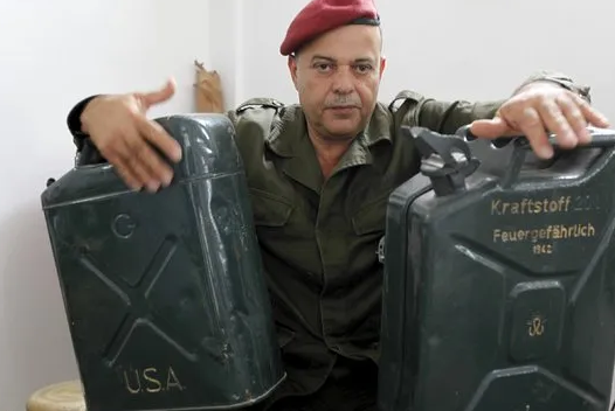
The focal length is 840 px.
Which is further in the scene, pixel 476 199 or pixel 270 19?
pixel 270 19

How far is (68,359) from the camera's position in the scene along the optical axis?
8.40 ft

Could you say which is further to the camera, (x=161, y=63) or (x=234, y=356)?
(x=161, y=63)

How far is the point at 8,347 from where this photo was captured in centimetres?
241

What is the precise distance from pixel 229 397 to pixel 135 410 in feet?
0.58

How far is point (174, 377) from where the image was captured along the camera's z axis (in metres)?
1.39

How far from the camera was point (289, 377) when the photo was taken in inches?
68.5

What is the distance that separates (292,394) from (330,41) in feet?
2.45

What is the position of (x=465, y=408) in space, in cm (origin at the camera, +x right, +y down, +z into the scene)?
(24, 31, 128)

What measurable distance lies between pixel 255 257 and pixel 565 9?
117cm

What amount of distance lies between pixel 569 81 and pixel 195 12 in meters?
1.56

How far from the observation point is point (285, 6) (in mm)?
2767

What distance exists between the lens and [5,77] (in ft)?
7.54

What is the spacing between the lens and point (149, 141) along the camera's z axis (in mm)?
1346

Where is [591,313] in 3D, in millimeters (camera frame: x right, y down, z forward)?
(447, 170, 1317)

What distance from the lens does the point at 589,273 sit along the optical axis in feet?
4.27

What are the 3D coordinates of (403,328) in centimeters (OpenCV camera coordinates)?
(15, 19, 131)

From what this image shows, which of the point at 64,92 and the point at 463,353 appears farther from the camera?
the point at 64,92

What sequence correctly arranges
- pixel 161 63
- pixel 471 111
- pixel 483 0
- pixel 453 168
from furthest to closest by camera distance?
1. pixel 161 63
2. pixel 483 0
3. pixel 471 111
4. pixel 453 168

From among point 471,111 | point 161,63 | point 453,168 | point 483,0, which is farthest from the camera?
point 161,63

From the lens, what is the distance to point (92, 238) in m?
1.38

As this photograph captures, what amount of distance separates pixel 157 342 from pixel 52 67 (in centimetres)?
128

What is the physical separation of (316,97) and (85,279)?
2.16ft
